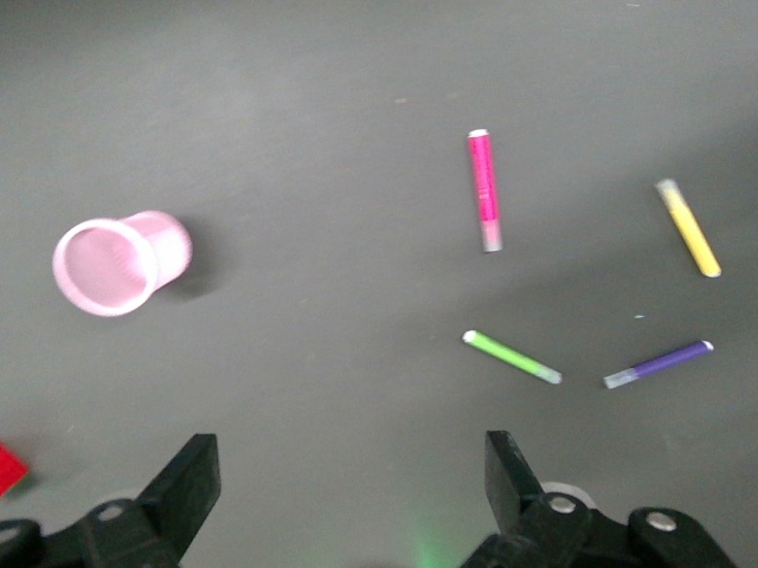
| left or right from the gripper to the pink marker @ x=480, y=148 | Right |
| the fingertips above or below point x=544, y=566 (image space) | Above |
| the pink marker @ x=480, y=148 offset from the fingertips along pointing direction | 34 cm |
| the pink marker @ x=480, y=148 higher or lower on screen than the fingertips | Higher |
